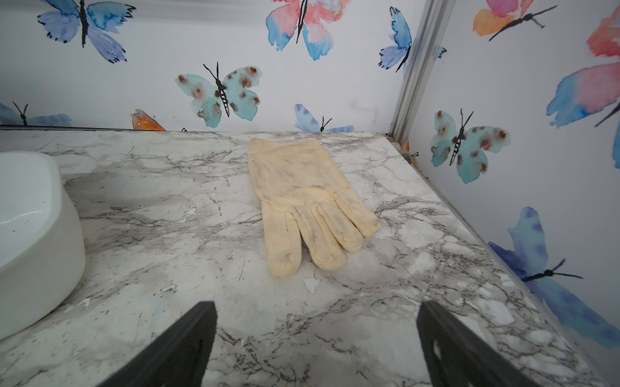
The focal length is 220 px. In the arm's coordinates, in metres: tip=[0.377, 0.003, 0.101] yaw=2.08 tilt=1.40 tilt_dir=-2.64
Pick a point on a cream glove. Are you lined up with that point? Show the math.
Cream glove: pixel (311, 202)
Where the gripper would land, going straight down: (302, 385)
Error right in the picture: about 0.003 m
Error up in the picture: about 0.168 m
Picture right, in the arm's axes = (cos(yaw), sin(yaw)) = (cos(2.08), sin(2.08)) = (-0.487, 0.873)
Picture up, in the arm's axes = (-sin(yaw), cos(yaw)) = (-0.873, -0.487)
Move = error right * picture right + error up * picture up = 0.003 * (-0.487, 0.873) + 0.168 * (-0.873, -0.487) = (-0.148, -0.079) m
Goal = tip + move = (0.377, 0.003) + (-0.148, -0.079) = (0.229, -0.076) m
Length of the move = sqrt((-0.148)^2 + (-0.079)^2) = 0.168 m
Lined up (within 0.02 m)? 0.168 >= 0.02, so no
